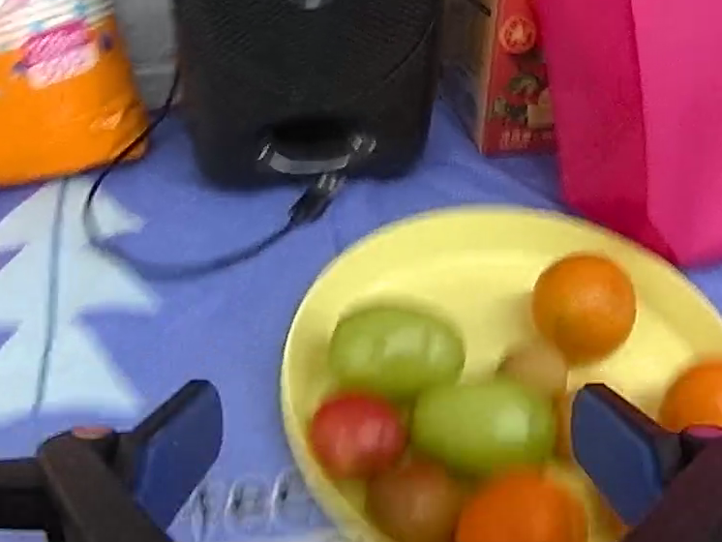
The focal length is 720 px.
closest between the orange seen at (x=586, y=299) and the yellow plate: orange
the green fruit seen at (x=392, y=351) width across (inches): 1.3
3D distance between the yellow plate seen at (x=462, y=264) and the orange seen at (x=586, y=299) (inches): 2.7
